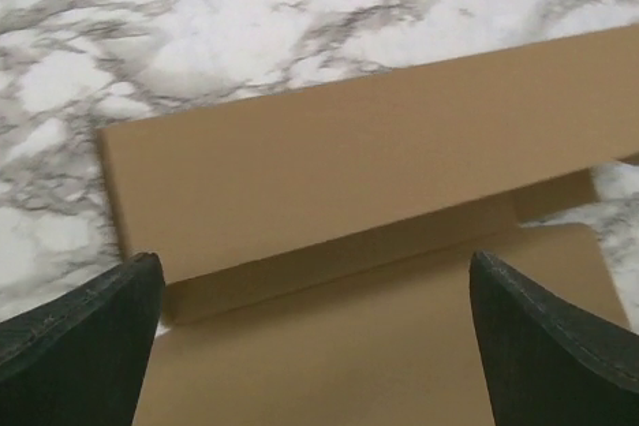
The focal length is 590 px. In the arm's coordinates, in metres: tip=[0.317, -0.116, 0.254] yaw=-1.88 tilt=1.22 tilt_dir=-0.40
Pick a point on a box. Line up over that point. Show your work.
Box: pixel (314, 200)
Spot straight below the gripper: (241, 342)
Gap right in the image ≈ 0.010 m
Gap up in the image ≈ 0.035 m
Image right, in the arm's axes = (cos(yaw), sin(yaw)) = (cos(-1.88), sin(-1.88)) = (-0.304, -0.953)
Image up, in the arm's axes = (-sin(yaw), cos(yaw)) = (0.953, -0.304)
Move = gap right × image right + gap up × image up = 0.010 × (-0.304, -0.953) + 0.035 × (0.953, -0.304) = (0.030, -0.020) m
Target = tip + move = (0.317, -0.116) + (0.030, -0.020) = (0.347, -0.136) m
Distance to move = √(0.030² + (-0.020)²) = 0.036 m
Lined up before the move (within 0.02 m)? 0.036 ≥ 0.02, so no
